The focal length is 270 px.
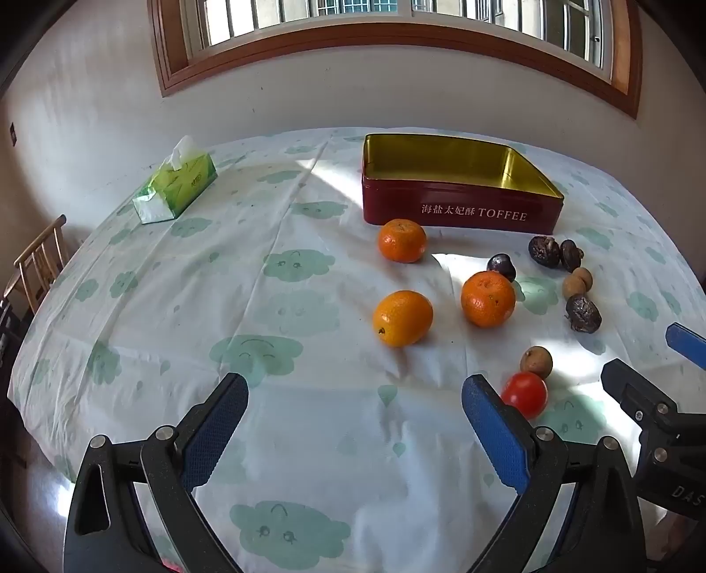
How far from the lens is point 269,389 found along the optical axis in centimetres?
16.5

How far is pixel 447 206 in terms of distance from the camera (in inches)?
9.70

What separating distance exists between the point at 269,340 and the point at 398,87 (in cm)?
69.1

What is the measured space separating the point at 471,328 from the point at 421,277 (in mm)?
61

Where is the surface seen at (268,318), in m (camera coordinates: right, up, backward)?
(-0.068, -0.016, -0.204)

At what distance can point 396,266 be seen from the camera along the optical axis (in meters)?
0.232

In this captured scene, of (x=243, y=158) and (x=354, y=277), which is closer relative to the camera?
(x=354, y=277)

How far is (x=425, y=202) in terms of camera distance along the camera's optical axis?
24.6cm

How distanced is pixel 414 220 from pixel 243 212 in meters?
0.211

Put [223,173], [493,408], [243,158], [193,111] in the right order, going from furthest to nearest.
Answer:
[193,111]
[243,158]
[223,173]
[493,408]

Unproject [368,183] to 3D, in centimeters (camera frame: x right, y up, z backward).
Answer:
(1.2, 10.9, -24.0)

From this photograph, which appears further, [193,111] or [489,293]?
[193,111]

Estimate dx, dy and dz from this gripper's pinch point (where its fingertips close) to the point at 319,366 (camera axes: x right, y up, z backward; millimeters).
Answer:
(-24, -11, -44)

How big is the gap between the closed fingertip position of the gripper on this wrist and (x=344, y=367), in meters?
0.045

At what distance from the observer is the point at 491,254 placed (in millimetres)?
237

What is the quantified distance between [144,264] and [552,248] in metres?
0.461

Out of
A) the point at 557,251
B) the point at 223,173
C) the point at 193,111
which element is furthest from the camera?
the point at 193,111

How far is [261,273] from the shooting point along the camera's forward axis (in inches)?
9.33

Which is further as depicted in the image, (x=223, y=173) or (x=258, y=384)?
(x=223, y=173)

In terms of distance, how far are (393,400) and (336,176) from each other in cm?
31.5

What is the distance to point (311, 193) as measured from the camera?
0.329 metres

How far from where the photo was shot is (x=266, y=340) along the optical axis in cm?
19.0

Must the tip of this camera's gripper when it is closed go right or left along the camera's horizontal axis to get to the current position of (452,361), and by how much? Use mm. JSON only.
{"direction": "right", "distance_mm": 65}

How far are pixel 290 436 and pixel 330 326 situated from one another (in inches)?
3.28

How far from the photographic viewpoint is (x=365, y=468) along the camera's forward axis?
0.130m

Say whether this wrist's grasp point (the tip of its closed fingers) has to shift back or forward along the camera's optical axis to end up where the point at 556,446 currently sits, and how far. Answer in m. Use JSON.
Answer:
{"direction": "back", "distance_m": 0.075}

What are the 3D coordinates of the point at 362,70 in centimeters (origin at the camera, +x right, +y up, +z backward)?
(1.7, 58.2, -51.1)
